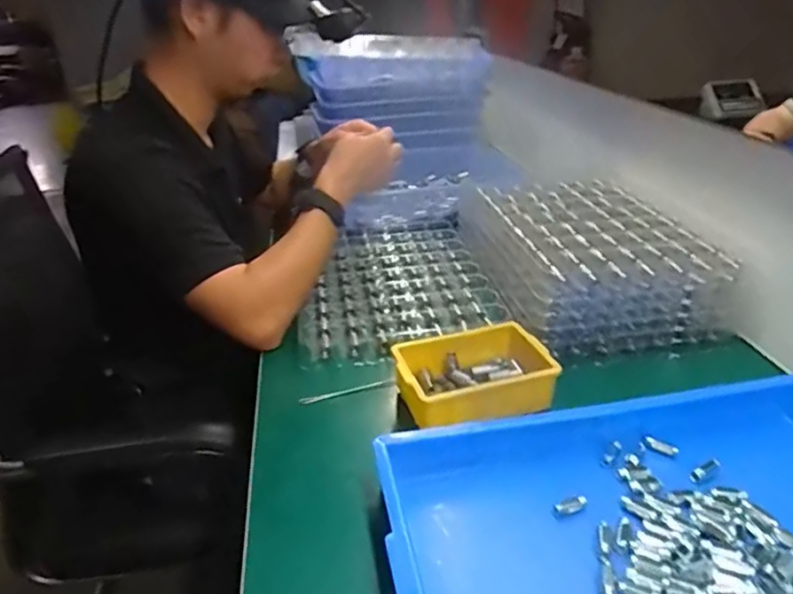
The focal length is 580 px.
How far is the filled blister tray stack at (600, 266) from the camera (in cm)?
76.4
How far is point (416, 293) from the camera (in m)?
0.805
